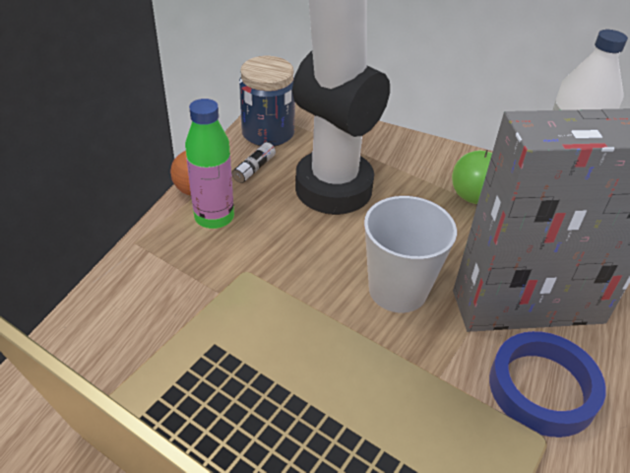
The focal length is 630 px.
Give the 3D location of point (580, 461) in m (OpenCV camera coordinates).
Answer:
(0.232, 0.197, 0.551)

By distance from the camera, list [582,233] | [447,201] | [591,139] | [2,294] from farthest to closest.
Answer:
1. [2,294]
2. [447,201]
3. [582,233]
4. [591,139]

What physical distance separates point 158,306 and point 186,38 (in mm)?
2079

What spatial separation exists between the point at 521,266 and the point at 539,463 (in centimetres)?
17.4

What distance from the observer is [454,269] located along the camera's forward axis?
713 mm

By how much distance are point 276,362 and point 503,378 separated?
212 millimetres

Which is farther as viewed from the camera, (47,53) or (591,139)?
(47,53)

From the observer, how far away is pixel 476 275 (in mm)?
612

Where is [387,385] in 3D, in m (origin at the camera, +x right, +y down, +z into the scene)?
(0.067, 0.138, 0.585)

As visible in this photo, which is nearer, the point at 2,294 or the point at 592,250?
the point at 592,250

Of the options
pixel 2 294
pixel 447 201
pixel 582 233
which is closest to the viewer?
pixel 582 233

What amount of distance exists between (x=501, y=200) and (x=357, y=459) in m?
0.25

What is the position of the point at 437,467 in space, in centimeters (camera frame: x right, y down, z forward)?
(10.3, 19.4, 52.9)

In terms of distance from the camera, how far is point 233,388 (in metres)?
0.57

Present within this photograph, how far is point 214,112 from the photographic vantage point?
65.3cm

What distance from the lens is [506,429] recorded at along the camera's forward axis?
55.7 centimetres

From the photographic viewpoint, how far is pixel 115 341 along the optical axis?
0.62 m

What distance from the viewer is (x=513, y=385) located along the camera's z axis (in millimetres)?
577

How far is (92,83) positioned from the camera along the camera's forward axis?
2.946ft

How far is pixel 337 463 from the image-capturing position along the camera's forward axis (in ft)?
1.73

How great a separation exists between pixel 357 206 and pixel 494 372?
0.27 metres

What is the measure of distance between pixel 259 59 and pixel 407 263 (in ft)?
1.27

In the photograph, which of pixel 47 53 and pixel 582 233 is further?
pixel 47 53
